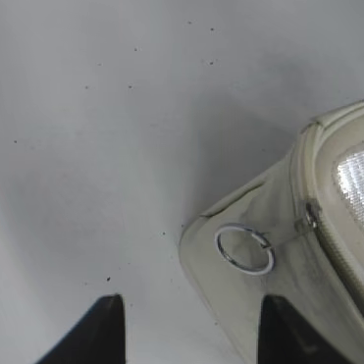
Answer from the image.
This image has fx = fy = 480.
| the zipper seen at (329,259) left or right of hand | right |
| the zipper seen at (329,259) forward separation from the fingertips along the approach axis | 66 millimetres |
